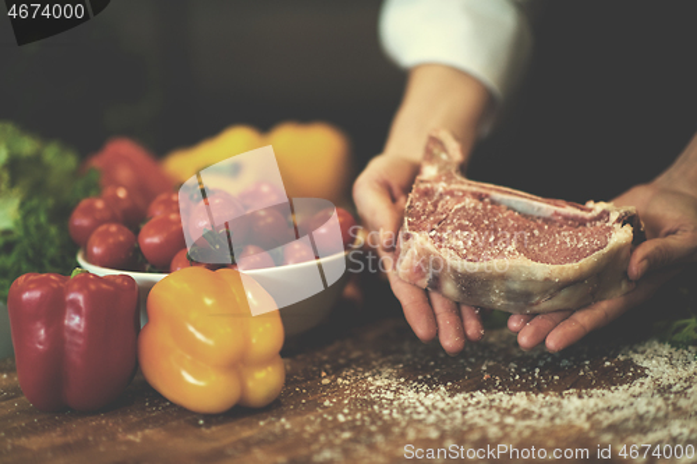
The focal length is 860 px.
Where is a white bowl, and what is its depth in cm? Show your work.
Position in the image: (272, 275)
Edges: (80, 264), (336, 297)
Span in the image = sqrt((336 - 80)**2 + (297 - 264)**2) = 258 px
Real span ~ 18.6 cm
Depth = focal length * real span / span in the image = 860 * 18.6 / 258 = 62.0 cm
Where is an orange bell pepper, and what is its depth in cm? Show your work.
Position in the image: (212, 342)
Edges: (155, 286), (272, 400)
Span in the image = sqrt((272 - 155)**2 + (400 - 286)**2) = 163 px
Real span ~ 10.3 cm
Depth = focal length * real span / span in the image = 860 * 10.3 / 163 = 54.3 cm
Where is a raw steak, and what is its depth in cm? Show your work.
Position in the image: (510, 243)
Edges: (404, 218), (625, 268)
Span in the image = sqrt((625 - 404)**2 + (268 - 218)**2) = 227 px
Real span ~ 15.3 cm
Depth = focal length * real span / span in the image = 860 * 15.3 / 227 = 58.0 cm
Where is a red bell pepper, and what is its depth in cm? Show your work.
Position in the image: (74, 337)
Edges: (74, 272), (74, 408)
Span in the image = 408 - 272 = 136 px
Real span ~ 8.6 cm
Depth = focal length * real span / span in the image = 860 * 8.6 / 136 = 54.4 cm
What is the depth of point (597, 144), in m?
0.858
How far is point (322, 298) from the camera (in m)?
0.620
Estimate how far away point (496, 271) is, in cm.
55.5
